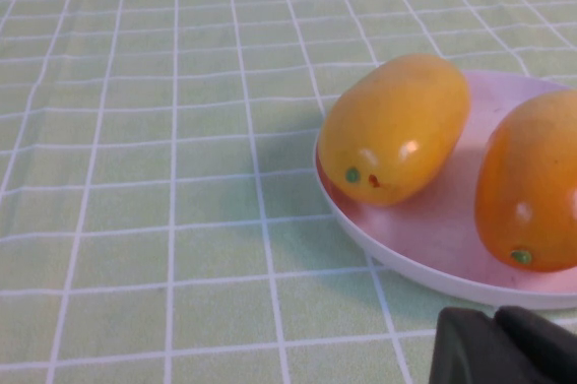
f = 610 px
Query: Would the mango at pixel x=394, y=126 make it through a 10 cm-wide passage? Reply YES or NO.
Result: YES.
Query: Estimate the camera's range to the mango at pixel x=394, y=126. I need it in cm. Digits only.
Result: 27.0
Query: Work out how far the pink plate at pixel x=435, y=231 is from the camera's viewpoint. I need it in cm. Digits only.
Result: 30.1
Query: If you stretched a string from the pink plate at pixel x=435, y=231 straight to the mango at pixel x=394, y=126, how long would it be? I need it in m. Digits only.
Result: 0.062
